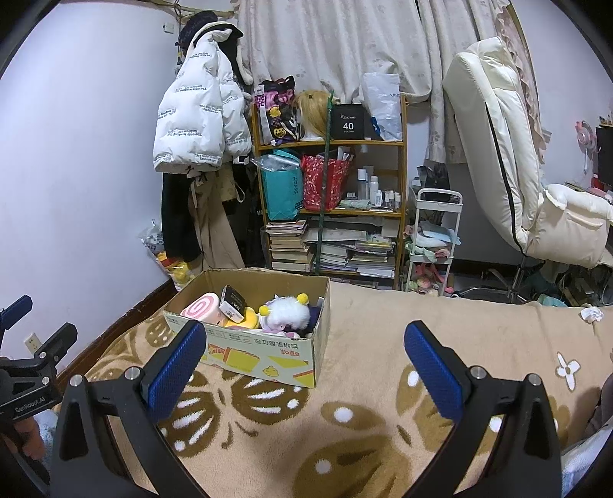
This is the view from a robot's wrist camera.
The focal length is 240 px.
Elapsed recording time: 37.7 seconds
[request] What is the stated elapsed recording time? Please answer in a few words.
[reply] 37.7 seconds
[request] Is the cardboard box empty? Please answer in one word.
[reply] No
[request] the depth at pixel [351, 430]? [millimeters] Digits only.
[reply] 247
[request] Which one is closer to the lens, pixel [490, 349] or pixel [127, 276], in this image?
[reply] pixel [490, 349]
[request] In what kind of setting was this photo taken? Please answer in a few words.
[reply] A cluttered room indoors
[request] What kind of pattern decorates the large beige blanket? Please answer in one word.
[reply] Floral
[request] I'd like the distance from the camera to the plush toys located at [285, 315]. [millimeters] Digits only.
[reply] 327
